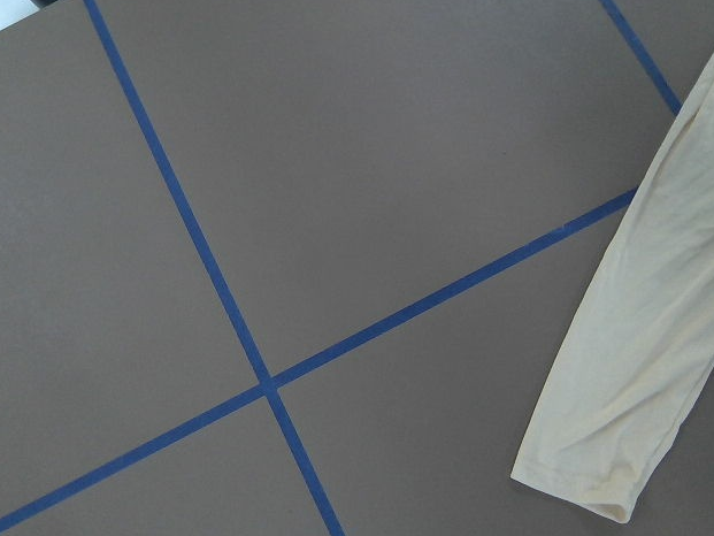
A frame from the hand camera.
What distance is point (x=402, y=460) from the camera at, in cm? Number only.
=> 41.0
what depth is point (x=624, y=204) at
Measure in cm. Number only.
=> 43.0
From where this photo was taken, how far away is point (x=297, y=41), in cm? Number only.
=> 46.9
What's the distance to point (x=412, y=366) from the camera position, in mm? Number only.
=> 420
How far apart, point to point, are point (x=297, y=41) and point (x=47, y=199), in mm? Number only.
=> 254
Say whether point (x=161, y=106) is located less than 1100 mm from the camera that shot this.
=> Yes.
